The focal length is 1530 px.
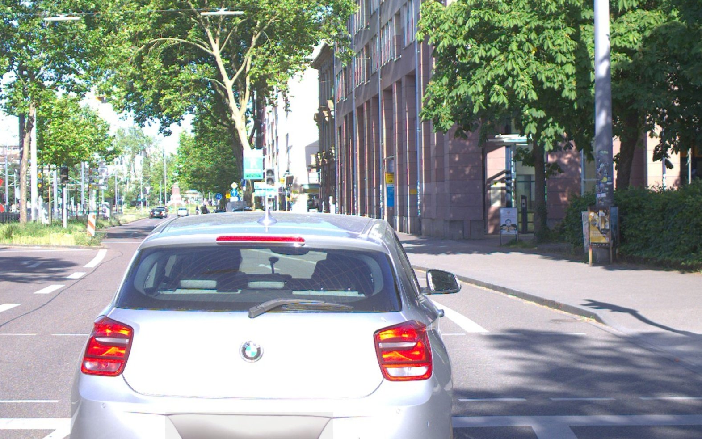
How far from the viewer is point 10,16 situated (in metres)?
57.2

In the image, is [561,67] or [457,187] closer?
[561,67]

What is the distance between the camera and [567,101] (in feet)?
120

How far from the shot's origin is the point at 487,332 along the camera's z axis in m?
17.9

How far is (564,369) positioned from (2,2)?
4796 cm

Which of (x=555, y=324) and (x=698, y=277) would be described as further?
(x=698, y=277)

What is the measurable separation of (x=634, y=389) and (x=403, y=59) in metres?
66.8

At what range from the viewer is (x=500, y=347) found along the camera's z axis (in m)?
16.1

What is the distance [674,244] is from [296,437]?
26.2 metres

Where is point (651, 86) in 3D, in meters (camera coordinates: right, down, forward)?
(6.98, -3.07, 35.66)

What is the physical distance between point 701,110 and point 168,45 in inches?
1885

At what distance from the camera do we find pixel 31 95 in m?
60.3

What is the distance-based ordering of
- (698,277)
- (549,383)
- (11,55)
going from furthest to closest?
(11,55) > (698,277) > (549,383)

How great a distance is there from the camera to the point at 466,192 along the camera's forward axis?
58.0m

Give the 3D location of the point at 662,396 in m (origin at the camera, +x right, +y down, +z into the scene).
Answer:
(2.47, 1.40, 12.17)

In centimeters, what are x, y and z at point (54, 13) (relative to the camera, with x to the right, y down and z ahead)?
(-1173, -807, 6035)

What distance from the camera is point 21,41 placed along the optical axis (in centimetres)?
5969

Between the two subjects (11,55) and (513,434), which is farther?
(11,55)

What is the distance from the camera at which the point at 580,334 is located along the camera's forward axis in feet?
58.3

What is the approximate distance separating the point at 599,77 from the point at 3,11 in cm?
2872

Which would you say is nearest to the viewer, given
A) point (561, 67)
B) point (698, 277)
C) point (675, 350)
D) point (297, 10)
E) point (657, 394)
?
point (657, 394)

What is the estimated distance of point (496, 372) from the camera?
13.8 metres

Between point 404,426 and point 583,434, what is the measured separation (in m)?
3.96
